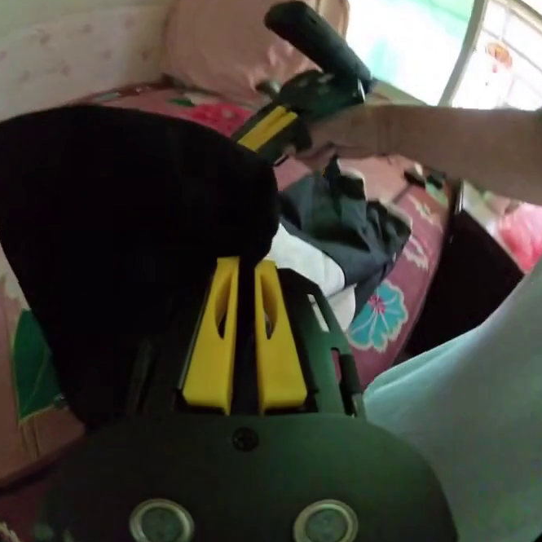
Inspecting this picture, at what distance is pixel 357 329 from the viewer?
18.06 inches

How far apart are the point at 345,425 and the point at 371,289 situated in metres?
0.47

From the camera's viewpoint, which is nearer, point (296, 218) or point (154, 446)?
point (154, 446)

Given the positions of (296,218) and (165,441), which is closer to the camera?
(165,441)

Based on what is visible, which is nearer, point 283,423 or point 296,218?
point 283,423

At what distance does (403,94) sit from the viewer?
131.2 cm

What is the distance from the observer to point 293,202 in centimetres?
54.8

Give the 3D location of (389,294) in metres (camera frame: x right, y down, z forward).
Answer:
(0.299, 0.060, 0.542)

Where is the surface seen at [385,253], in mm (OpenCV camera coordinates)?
(289, -43, 541)

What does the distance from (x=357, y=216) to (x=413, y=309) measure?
286 mm

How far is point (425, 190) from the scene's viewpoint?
3.613ft

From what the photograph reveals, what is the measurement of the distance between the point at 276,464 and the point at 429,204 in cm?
129.4

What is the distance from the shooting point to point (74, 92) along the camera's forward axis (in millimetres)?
1021

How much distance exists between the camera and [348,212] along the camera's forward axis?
1.864 feet

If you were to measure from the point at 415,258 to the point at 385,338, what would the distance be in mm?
352

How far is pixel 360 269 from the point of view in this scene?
442 millimetres

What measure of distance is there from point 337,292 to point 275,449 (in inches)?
14.42

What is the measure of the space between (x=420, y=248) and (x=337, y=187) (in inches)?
14.68

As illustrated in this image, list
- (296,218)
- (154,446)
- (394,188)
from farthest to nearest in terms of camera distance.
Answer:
(394,188) > (296,218) > (154,446)

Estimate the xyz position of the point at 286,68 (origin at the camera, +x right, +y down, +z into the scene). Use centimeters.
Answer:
(13.9, -130.9, 115.0)

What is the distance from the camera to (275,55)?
1083 millimetres

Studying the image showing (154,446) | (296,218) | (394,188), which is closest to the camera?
(154,446)

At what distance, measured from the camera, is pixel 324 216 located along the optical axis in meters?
0.55
